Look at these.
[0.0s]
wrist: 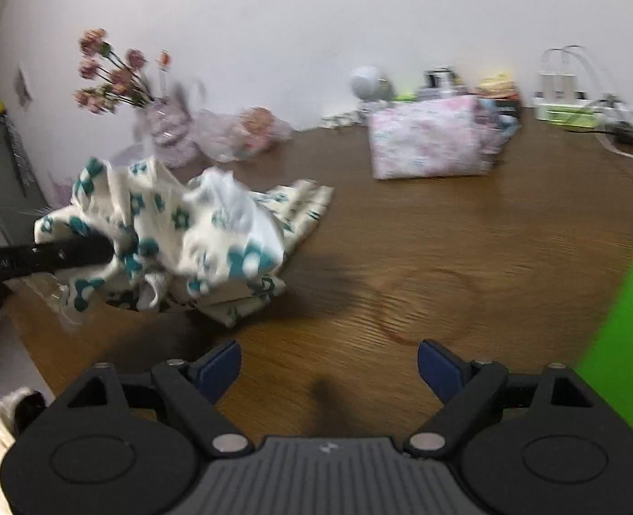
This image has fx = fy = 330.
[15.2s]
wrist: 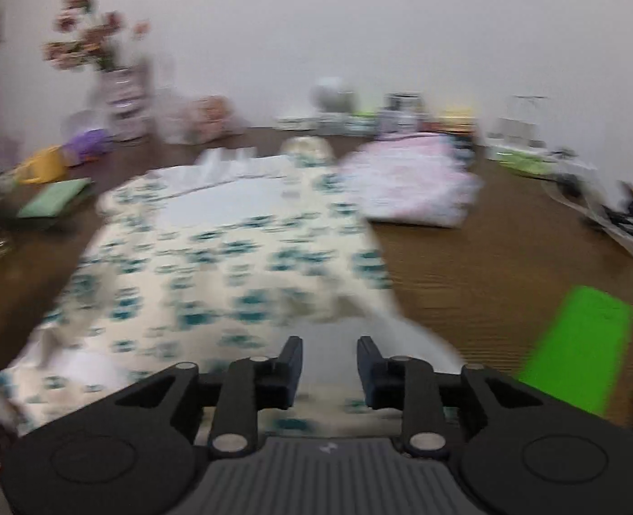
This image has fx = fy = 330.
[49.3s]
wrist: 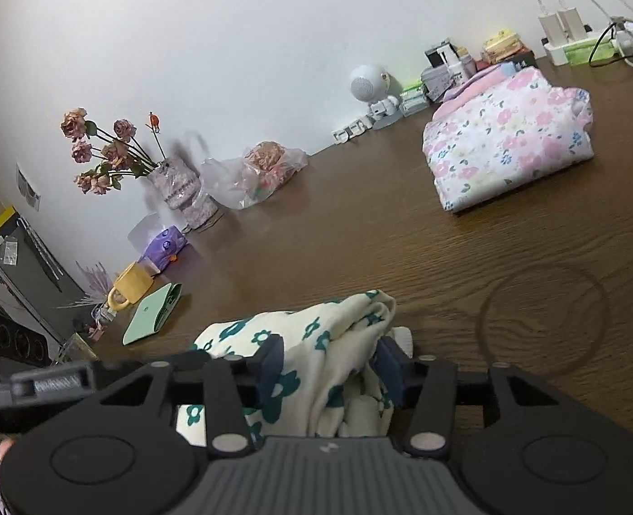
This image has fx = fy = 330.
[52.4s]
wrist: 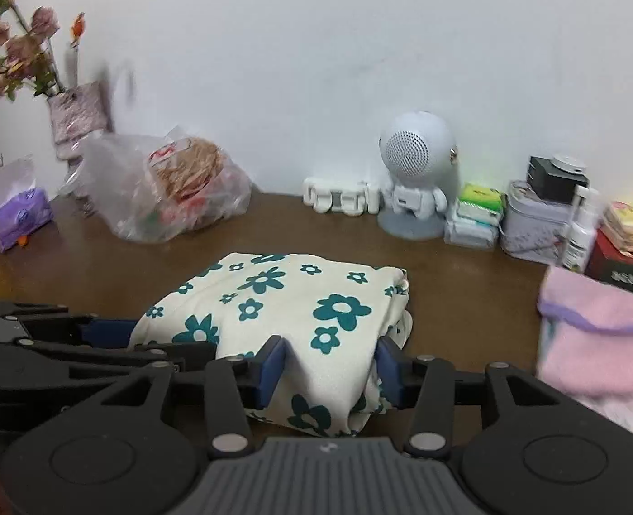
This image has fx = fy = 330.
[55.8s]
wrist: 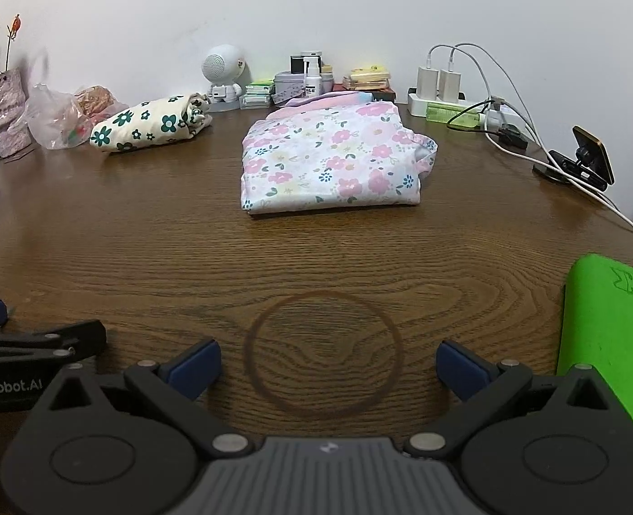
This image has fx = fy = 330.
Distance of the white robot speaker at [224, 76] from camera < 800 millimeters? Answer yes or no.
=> Yes
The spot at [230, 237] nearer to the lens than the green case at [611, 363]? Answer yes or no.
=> No
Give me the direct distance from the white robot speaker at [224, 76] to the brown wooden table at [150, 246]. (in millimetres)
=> 457
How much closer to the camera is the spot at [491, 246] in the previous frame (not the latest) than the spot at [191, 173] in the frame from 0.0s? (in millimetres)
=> 587
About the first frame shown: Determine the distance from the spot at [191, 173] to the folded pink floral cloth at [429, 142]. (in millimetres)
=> 706
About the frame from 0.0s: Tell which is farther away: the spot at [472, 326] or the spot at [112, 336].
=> spot at [112, 336]
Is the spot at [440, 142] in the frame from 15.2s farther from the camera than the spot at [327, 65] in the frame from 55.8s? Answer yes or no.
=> No
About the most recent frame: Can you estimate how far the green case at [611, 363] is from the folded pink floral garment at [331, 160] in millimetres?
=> 234
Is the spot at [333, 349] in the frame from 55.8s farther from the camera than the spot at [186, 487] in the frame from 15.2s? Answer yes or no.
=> Yes
